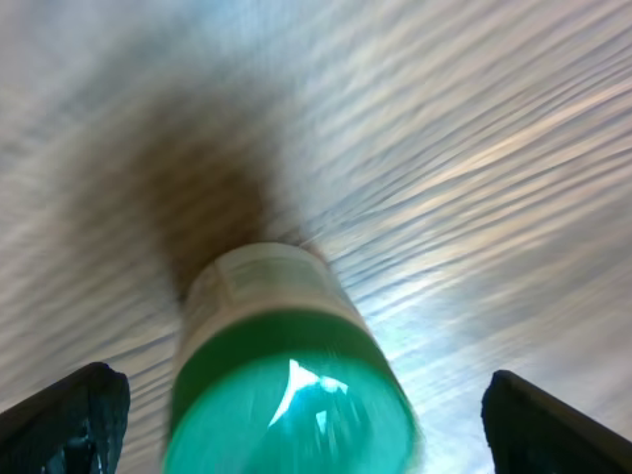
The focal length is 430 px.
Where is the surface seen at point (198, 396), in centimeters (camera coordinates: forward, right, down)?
(9.6, -2.7, 3.6)

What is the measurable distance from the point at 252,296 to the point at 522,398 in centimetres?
7.2

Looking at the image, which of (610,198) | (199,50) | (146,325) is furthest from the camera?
(610,198)

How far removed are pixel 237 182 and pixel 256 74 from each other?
0.040 m

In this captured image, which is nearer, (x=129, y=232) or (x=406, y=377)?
(x=129, y=232)

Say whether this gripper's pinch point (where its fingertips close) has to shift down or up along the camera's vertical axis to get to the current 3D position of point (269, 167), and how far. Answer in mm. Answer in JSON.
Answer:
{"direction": "up", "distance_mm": 61}

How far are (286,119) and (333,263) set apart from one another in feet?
0.207

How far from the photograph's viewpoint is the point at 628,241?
0.693 ft

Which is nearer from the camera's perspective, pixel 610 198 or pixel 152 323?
pixel 152 323

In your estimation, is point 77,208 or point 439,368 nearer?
point 77,208

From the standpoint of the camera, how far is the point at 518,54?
0.172 meters

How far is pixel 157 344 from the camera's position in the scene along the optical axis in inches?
7.05

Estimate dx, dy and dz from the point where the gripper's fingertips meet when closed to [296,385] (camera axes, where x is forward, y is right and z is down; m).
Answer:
(0.002, 0.000, 0.000)

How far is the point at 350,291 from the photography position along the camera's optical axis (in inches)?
7.46

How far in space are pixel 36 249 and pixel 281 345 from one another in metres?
0.116

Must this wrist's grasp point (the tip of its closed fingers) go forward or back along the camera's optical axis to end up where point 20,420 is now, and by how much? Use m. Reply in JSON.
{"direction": "back", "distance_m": 0.030}

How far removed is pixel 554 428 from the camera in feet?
0.236

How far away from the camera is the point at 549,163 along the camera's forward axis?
0.190m

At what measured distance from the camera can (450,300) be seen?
201 millimetres

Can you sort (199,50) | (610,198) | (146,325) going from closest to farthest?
(199,50)
(146,325)
(610,198)

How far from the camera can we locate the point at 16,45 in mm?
137

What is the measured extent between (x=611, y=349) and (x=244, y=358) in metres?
0.222

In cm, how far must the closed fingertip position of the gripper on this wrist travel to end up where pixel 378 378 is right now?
2.1

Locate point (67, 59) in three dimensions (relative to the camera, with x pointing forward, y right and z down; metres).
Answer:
(0.141, -0.084, -0.060)

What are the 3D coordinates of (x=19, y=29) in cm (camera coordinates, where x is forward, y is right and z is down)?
(13.6, -9.8, -6.8)

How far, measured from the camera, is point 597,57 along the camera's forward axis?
179 mm

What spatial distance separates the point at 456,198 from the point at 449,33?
0.214ft
